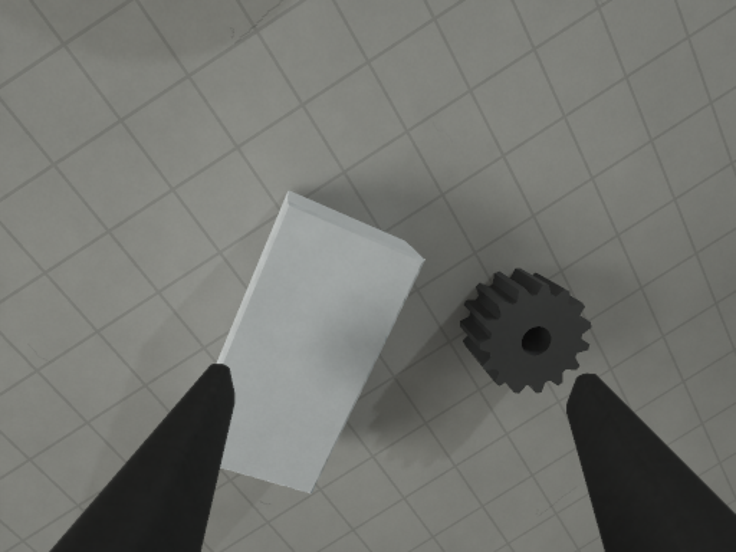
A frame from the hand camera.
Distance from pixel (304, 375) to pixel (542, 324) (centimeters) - 7.0 cm
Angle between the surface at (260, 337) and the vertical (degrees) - 90 degrees
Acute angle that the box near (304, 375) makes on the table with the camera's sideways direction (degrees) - 65 degrees
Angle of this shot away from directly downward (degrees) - 18 degrees
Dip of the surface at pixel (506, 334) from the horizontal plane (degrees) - 0 degrees
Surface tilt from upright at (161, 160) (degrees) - 90 degrees
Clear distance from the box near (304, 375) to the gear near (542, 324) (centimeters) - 2.7 cm
